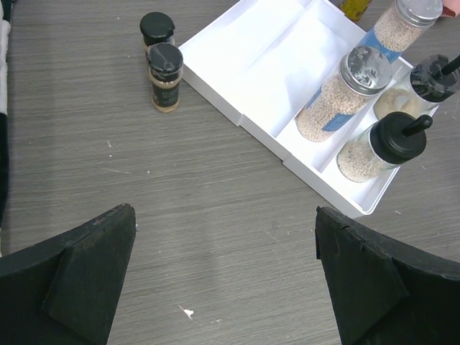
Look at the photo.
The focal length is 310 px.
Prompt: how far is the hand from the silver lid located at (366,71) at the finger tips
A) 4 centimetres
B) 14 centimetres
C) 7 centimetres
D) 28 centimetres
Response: D

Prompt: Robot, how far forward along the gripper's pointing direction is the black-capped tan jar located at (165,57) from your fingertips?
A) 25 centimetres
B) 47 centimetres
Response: A

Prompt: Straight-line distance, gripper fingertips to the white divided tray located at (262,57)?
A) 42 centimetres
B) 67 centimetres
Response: A

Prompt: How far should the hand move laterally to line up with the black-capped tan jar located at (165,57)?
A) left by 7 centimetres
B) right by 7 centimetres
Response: A

